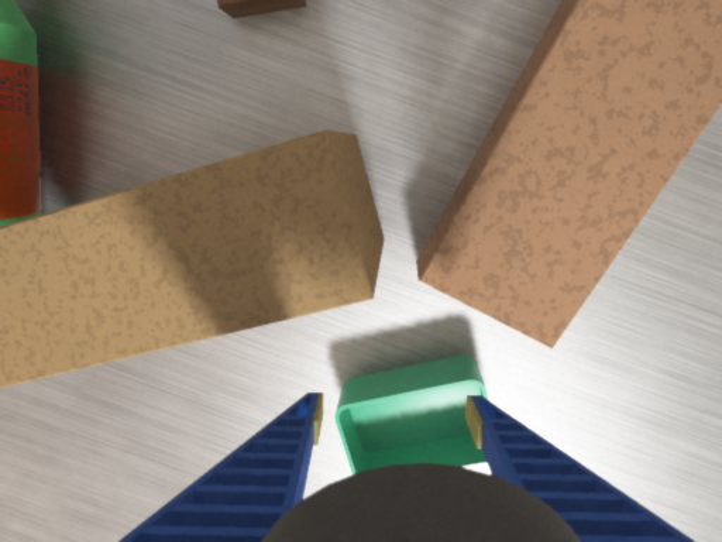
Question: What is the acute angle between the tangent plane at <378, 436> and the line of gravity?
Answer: 90 degrees.

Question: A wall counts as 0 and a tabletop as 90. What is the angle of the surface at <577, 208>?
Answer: 90 degrees.

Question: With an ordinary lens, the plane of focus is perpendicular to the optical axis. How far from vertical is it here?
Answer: 74 degrees.

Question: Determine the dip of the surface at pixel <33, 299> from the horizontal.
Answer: 0 degrees.

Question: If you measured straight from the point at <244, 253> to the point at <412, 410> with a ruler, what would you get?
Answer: 6 in.

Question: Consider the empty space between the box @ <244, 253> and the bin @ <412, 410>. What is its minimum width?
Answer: 3 in.

